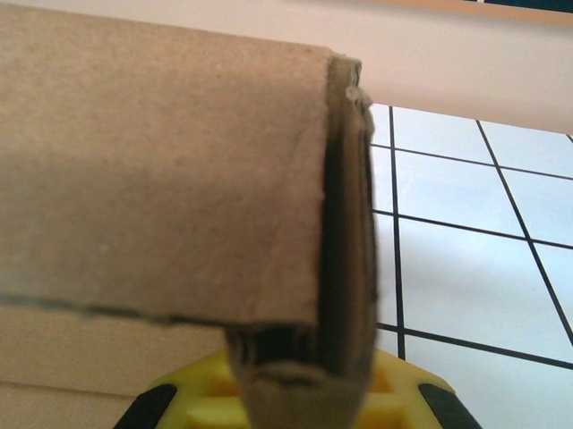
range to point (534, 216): 28.3 centimetres
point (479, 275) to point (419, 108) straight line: 25.1 centimetres
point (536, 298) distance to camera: 22.2 centimetres
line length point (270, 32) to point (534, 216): 32.6 centimetres
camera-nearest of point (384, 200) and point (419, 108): point (384, 200)
